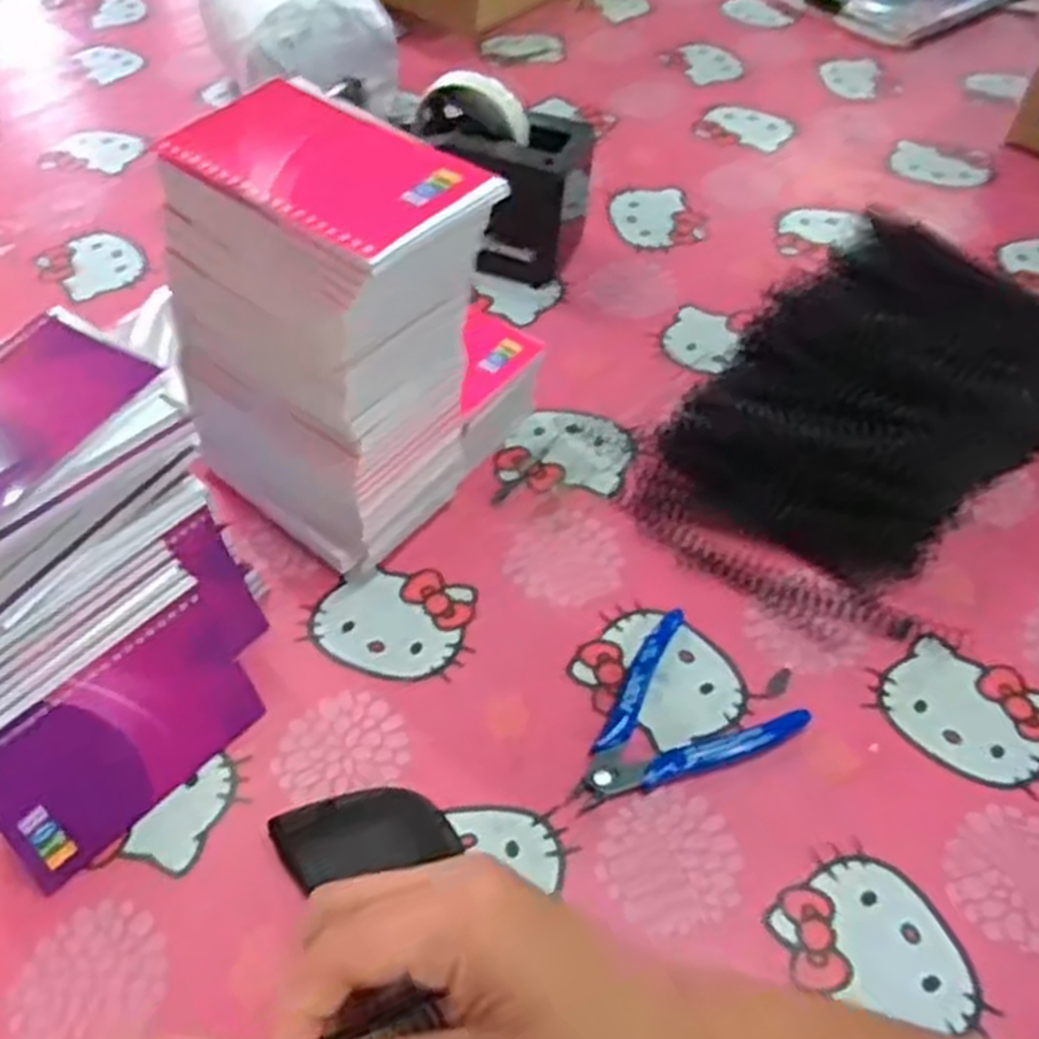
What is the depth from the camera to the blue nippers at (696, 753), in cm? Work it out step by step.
Opposite edges: (578, 794), (810, 712)
Actual size across the line of sight ≈ 11.9 cm
Size in the image = √((810 - 578)² + (794 - 712)²) = 246 px
Focal length ≈ 1020 px
Distance from the camera = focal length · actual size / size in the image = 1020 · 11.9 / 246 = 49.3 cm
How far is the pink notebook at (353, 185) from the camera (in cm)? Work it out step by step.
Opposite edges: (205, 115), (482, 245)
Actual size across the line of sight ≈ 13.4 cm
Size in the image = √((482 - 205)² + (245 - 115)²) = 306 px
Distance from the camera = focal length · actual size / size in the image = 1020 · 13.4 / 306 = 44.7 cm
